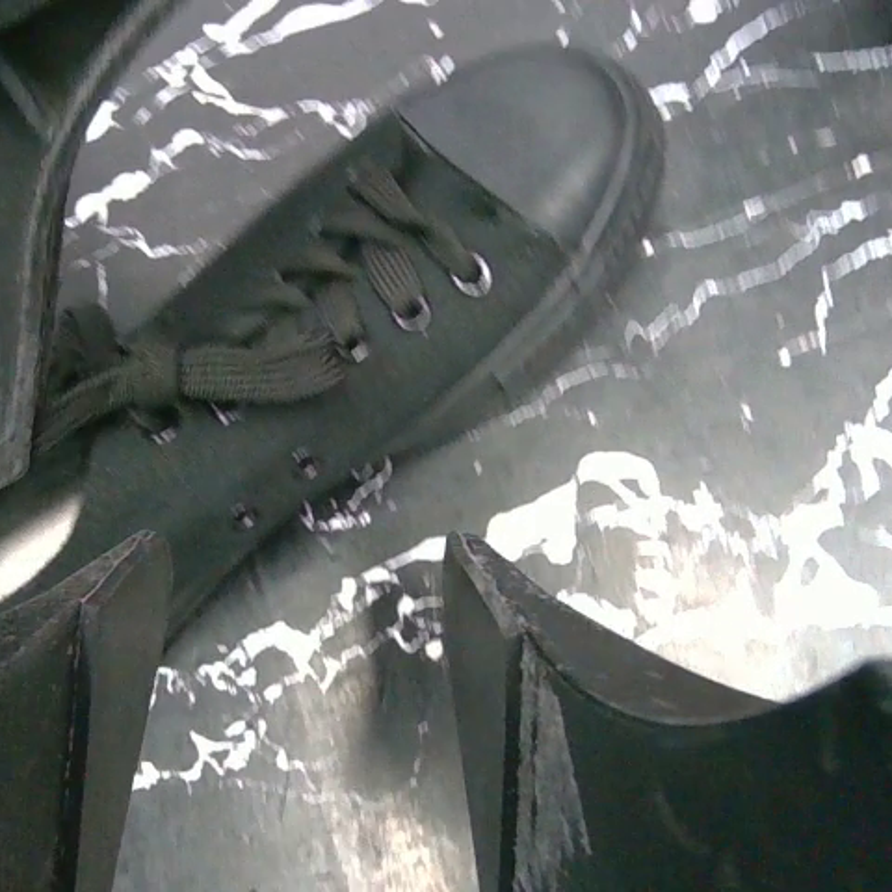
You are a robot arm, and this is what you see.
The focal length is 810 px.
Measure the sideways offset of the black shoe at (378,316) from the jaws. right by 17 mm
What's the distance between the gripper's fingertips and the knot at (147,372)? 65 mm
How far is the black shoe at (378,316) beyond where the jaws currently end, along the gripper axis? 66 mm
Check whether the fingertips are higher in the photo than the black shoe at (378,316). no
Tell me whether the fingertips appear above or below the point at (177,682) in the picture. above
